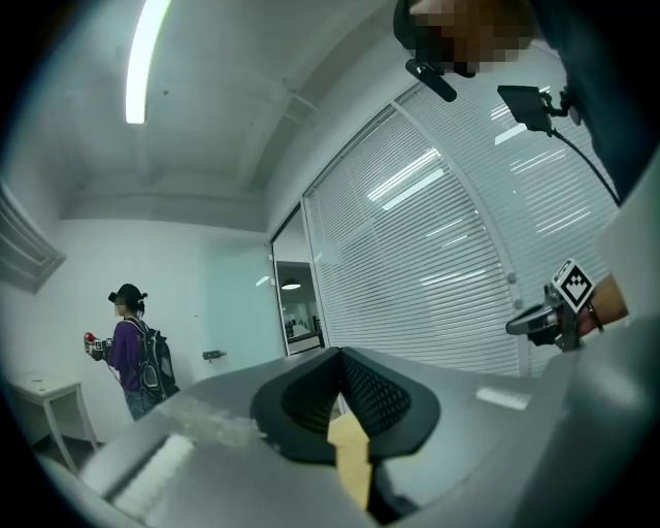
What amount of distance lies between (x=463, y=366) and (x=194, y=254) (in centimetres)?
236.3

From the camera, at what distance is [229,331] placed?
4.471ft

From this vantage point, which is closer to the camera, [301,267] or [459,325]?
[459,325]

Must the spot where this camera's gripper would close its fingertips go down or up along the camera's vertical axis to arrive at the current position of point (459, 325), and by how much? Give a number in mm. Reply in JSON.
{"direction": "down", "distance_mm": 202}

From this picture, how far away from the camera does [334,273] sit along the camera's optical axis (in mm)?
1078

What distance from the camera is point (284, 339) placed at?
5.557 ft

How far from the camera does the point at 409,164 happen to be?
2.250ft

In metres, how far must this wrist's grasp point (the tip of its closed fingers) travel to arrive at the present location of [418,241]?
0.71

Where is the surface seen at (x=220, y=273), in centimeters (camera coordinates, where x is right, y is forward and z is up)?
(-126.8, 151.1, -11.0)

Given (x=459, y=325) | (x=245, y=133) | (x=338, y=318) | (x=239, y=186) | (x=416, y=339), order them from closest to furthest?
(x=459, y=325) → (x=416, y=339) → (x=338, y=318) → (x=245, y=133) → (x=239, y=186)

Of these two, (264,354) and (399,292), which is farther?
(264,354)

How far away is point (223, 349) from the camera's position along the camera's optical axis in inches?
49.50

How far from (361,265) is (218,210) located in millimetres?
2064

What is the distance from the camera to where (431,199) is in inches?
24.36

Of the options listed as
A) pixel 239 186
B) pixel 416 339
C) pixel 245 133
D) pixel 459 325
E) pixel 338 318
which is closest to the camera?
pixel 459 325

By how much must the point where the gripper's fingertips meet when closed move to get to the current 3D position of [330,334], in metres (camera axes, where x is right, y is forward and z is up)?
(-0.031, 0.953, -0.458)

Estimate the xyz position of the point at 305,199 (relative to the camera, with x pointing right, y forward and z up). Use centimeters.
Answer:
(-26.5, 139.9, 61.3)

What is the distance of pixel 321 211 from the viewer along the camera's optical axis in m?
1.23

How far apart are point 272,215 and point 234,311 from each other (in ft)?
4.26

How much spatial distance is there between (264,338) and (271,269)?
33.50 inches

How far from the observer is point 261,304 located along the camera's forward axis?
168.7 centimetres

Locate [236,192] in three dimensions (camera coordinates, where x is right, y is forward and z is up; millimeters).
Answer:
(-1492, 2042, 1104)

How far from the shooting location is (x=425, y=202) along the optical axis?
2.108 feet

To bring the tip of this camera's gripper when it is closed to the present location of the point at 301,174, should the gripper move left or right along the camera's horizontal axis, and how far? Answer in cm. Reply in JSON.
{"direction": "left", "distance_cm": 33.2}

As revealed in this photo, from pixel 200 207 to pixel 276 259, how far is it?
1.28 m

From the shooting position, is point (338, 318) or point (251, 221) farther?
point (251, 221)

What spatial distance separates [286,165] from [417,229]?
6.010 ft
